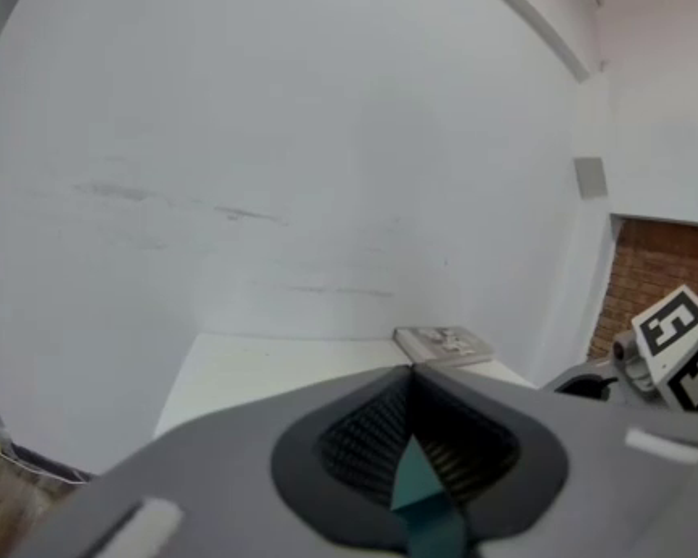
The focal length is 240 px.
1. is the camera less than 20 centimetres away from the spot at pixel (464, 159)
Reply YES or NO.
NO
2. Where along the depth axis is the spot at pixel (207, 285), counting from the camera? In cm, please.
52.6 centimetres
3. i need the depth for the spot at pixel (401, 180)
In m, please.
0.575 metres
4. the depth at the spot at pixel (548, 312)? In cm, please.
93.8 centimetres
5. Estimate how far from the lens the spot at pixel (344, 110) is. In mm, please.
491 millimetres
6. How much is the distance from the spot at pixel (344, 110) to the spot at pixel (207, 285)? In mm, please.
499 millimetres
